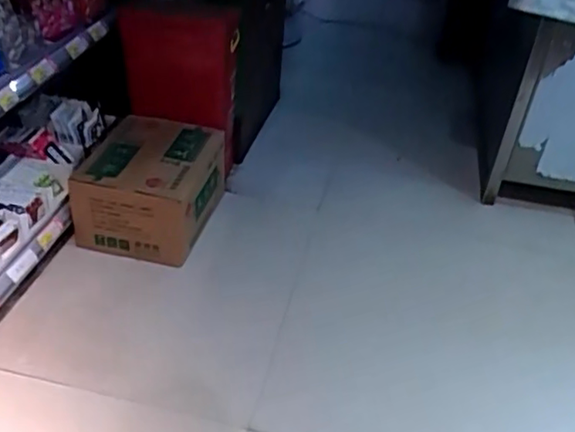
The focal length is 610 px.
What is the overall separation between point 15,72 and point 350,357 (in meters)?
0.986

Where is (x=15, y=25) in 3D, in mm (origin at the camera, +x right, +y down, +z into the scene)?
(-542, -379, 1207)

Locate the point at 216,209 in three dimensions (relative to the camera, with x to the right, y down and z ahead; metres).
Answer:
(-0.200, -0.018, 1.705)

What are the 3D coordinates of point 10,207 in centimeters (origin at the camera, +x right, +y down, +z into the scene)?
(-61.2, -2.0, 133.8)

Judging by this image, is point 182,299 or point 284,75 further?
point 284,75

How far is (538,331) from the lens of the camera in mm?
1571

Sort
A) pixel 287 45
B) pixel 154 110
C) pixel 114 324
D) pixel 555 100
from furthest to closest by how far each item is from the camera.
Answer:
pixel 287 45 → pixel 154 110 → pixel 555 100 → pixel 114 324

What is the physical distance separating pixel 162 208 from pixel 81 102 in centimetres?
39.3

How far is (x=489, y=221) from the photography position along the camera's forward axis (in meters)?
1.820

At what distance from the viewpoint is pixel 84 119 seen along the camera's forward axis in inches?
59.83

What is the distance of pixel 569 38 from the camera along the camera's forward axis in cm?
156.3

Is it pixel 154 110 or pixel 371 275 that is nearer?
pixel 371 275

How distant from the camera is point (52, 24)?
136.2 centimetres

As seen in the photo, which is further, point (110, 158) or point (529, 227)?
point (529, 227)

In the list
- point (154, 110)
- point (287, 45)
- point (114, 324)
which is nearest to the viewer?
point (114, 324)

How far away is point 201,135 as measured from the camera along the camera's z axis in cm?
161.4

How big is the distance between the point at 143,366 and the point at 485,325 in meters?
0.891

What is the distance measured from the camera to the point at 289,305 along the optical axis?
1.505m

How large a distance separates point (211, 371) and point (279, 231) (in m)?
0.484

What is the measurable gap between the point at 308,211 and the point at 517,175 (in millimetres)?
623

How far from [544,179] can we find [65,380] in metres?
1.404

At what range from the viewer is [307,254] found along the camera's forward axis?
1.625 metres

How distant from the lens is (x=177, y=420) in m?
1.230
